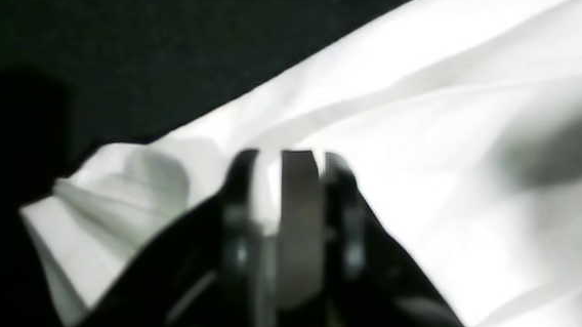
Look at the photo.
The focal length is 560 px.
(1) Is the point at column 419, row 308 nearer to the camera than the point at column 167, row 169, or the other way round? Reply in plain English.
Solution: Of the two, the point at column 167, row 169 and the point at column 419, row 308, the one nearest the camera is the point at column 419, row 308.
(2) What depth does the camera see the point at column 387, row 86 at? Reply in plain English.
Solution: The point at column 387, row 86 appears at a camera distance of 20 centimeters.
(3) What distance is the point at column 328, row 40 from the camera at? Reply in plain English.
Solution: The image puts the point at column 328, row 40 at a depth of 20 centimeters.
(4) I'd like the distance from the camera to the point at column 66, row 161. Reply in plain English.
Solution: The point at column 66, row 161 appears at a camera distance of 18 centimeters.
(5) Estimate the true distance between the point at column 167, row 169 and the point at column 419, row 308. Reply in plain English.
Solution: Measured point to point, the point at column 167, row 169 and the point at column 419, row 308 are 13 centimeters apart.
